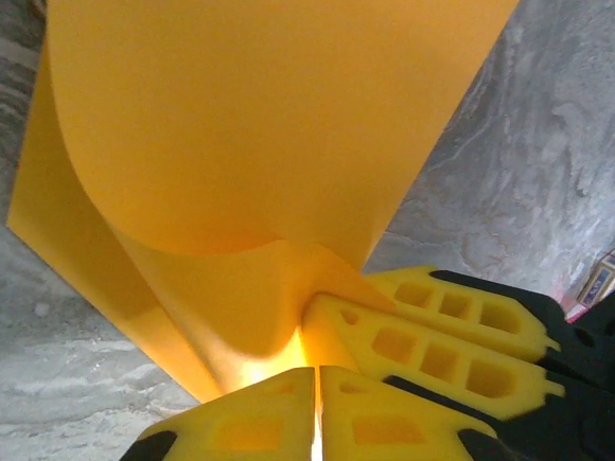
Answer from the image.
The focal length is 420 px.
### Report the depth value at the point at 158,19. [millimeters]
Somewhere near 63 mm.

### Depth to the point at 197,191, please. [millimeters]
Depth: 83 mm.

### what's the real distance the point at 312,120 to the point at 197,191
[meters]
It comes to 0.029 m.

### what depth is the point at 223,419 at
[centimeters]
It's 6.9 cm away.

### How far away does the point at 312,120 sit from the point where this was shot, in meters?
Maybe 0.091 m.

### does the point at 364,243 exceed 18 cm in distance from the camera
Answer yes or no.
No.

